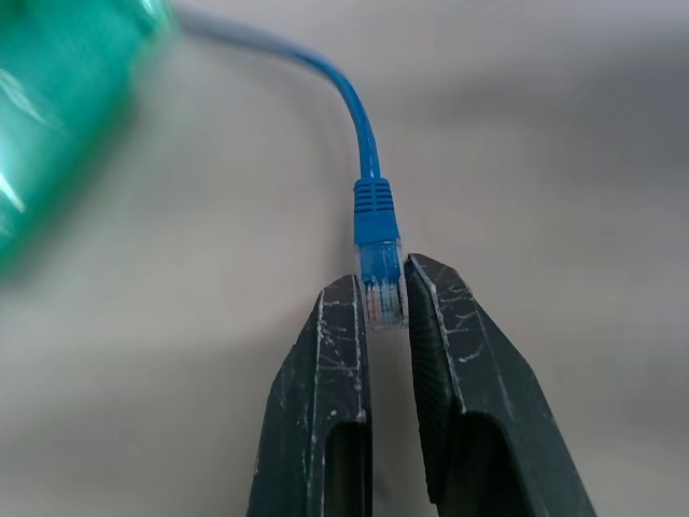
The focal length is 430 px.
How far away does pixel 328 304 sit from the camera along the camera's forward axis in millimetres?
76

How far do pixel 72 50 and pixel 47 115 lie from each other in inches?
0.93

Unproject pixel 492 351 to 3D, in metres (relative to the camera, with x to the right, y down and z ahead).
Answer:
(0.023, 0.014, 0.065)

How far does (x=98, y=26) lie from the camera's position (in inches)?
5.23

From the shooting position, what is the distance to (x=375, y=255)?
0.307 ft

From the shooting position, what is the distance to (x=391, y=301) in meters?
0.093

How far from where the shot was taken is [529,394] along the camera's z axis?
0.060 meters

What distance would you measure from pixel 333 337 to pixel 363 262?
2.9cm

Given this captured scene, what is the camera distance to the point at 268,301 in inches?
4.12

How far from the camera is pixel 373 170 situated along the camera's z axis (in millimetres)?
112

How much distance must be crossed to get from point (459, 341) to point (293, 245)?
0.059 metres

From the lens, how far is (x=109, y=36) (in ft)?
0.447

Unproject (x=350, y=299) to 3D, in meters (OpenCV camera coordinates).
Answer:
(0.001, 0.007, 0.076)

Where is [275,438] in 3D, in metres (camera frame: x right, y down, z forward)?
(-0.010, 0.025, 0.058)

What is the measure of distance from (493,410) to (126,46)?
0.519 ft

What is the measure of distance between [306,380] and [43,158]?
10.5 cm

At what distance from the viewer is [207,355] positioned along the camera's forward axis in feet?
0.318
